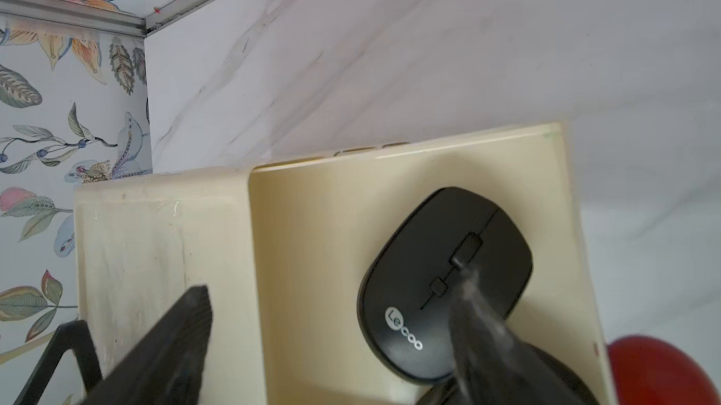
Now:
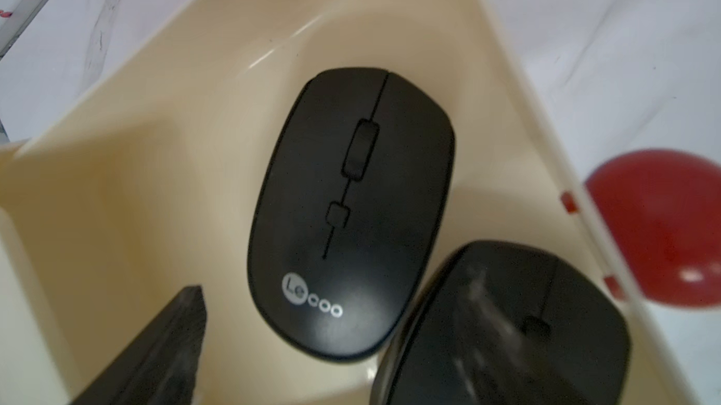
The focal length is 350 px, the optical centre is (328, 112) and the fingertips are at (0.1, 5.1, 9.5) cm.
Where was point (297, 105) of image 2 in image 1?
[426, 202]
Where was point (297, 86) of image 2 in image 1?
[428, 187]
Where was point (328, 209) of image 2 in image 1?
[433, 280]
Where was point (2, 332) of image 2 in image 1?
[213, 267]
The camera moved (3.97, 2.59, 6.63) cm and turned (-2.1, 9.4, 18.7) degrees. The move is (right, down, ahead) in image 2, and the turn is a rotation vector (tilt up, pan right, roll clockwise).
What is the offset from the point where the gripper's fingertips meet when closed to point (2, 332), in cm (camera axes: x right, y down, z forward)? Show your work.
Match in image 1: (213, 267)
Lens distortion: small
Without the rotation = (213, 267) rotated by (2.1, -9.4, -18.7) degrees = (207, 299)
Parallax in x = 207 - 2 = 205 px
Pixels from centre = 207 - 328 = -121 px
Depth = (focal length * move right - pixels from centre * move ahead) / parallax = (350 * 3.97 - (-121) * 6.63) / 205 = (1389.5 - (-802.23)) / 205 = 2191.73 / 205 = 10.7 cm
Right of the camera ≈ -10.0 cm
Down from the camera ≈ 6.3 cm
Offset = (right, down, depth) - fingertips = (-10.0, 6.3, 10.7) - (0.1, 5.1, 9.5) = (-10.1, 1.2, 1.2) cm
Between the fingers? no
